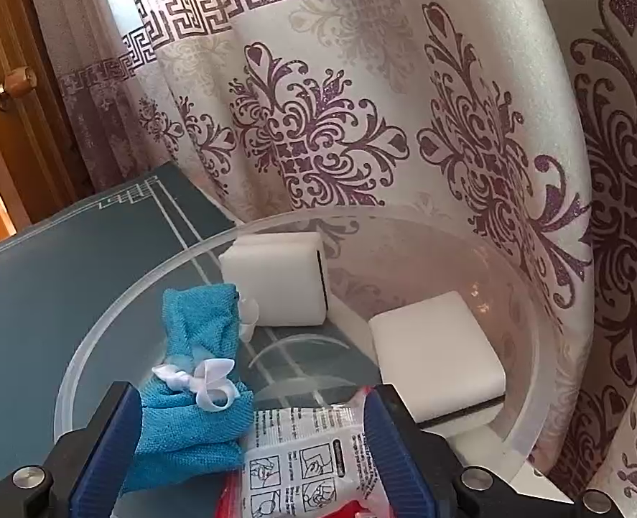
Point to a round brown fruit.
I can't find the round brown fruit in this picture.
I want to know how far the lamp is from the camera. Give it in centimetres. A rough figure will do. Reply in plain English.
No lamp in view, so I can't say.
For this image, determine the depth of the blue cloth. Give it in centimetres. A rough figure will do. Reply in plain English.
It's 14 cm away.
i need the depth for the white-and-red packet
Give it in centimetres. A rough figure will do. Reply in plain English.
Close to 13 cm.
